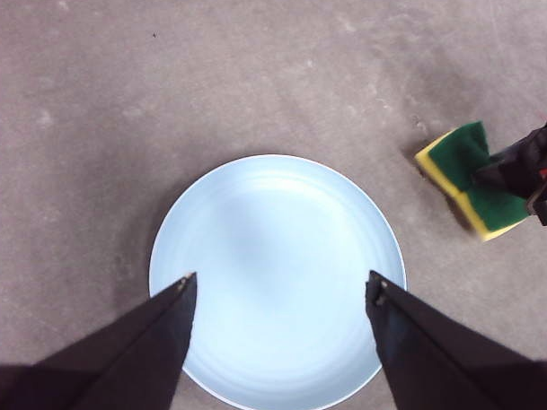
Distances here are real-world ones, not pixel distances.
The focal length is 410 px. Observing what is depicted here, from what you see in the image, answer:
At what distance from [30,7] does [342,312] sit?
0.406 m

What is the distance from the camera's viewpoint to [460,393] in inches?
3.10

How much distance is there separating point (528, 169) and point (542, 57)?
0.866ft

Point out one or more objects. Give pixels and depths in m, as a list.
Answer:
- cloth [468,171]: 0.379 m
- plate [276,257]: 0.342 m

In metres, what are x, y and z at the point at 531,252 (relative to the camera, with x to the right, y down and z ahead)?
(0.252, 0.047, 0.395)

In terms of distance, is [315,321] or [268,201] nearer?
[315,321]

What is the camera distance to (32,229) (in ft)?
1.058

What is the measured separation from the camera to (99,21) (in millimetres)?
403

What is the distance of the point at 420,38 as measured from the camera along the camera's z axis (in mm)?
474

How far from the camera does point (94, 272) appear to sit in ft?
1.045

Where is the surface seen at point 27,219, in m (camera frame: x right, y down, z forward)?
(-0.192, 0.011, 0.324)

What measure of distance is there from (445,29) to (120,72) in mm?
373

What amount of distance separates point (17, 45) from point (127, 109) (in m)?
0.117

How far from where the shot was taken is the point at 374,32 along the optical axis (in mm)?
464

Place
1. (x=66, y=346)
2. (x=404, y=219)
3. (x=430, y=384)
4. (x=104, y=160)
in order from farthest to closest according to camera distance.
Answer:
(x=404, y=219) → (x=104, y=160) → (x=66, y=346) → (x=430, y=384)

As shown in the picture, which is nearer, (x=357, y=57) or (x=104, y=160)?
(x=104, y=160)

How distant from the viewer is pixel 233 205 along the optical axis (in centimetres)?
35.1

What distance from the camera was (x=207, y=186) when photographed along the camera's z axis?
338 mm
